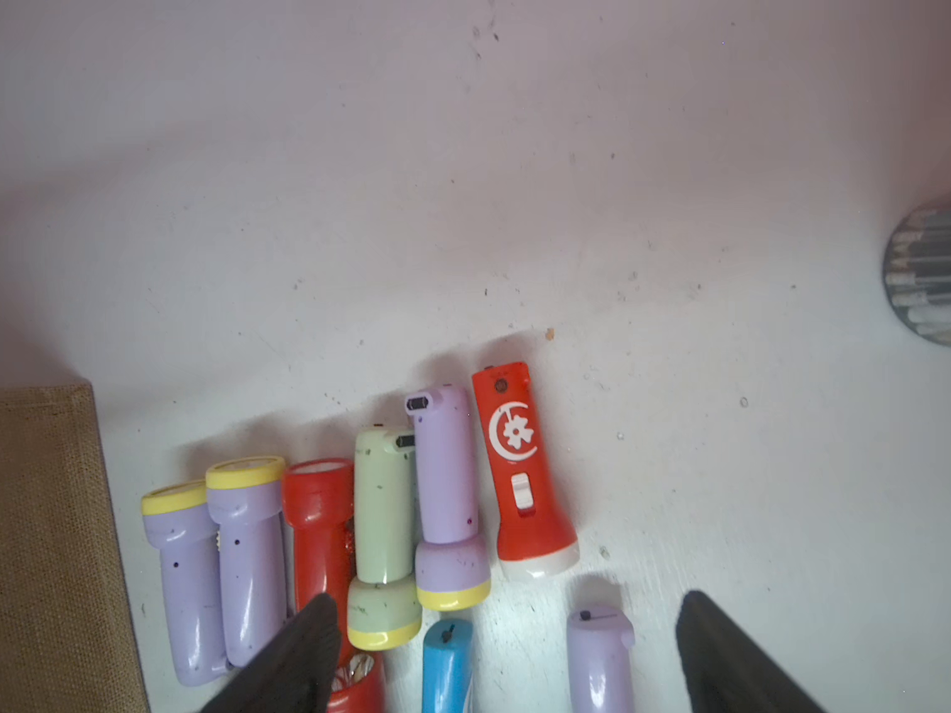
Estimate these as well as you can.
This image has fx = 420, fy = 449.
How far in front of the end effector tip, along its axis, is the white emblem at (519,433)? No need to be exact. 15 cm.
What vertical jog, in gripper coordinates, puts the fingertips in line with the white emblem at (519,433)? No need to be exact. 5 cm down.
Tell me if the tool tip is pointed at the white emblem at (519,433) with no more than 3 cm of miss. No.
